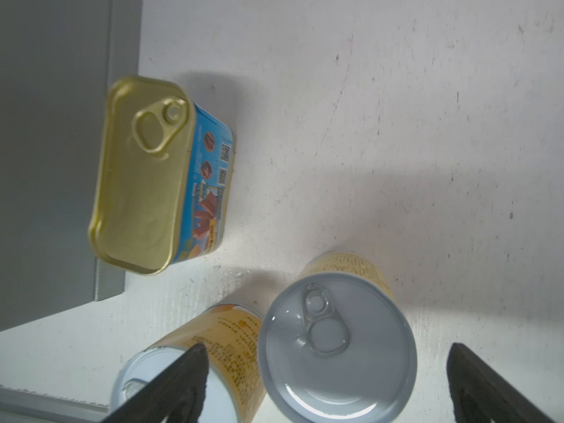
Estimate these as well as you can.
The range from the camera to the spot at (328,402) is 10 cm.
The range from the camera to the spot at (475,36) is 14 cm.
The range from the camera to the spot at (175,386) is 8 cm.
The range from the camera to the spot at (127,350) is 22 cm.
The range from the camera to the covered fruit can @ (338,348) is 10 cm.
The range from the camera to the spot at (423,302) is 15 cm.
